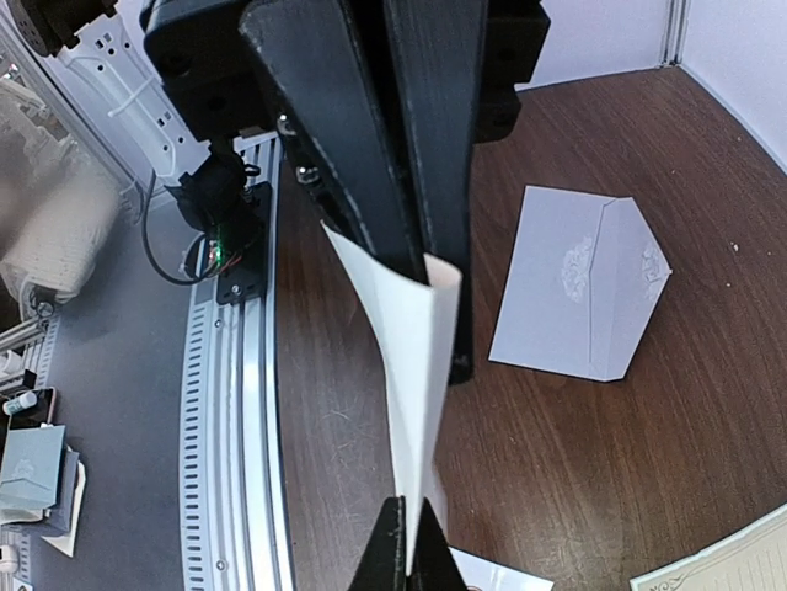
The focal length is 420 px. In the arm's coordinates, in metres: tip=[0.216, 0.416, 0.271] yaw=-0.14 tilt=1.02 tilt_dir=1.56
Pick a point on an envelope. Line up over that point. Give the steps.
Envelope: pixel (588, 273)
Spot straight below the gripper: (473, 529)
Error right in the image: about 0.138 m
Error up in the image: about 0.224 m
Image right, in the arm's axes = (cos(yaw), sin(yaw)) = (cos(-0.14), sin(-0.14)) = (0.990, -0.140)
Image up, in the arm's axes = (-sin(yaw), cos(yaw)) = (0.140, 0.990)
Move = error right * image right + error up * image up = 0.138 * (0.990, -0.140) + 0.224 * (0.140, 0.990) = (0.168, 0.202) m
New position = tip + move = (0.216, 0.416) + (0.168, 0.202) = (0.384, 0.618) m
Distance to move = sqrt(0.168^2 + 0.202^2) = 0.263 m
Lined up before the move (within 0.02 m)? 0.263 >= 0.02, so no
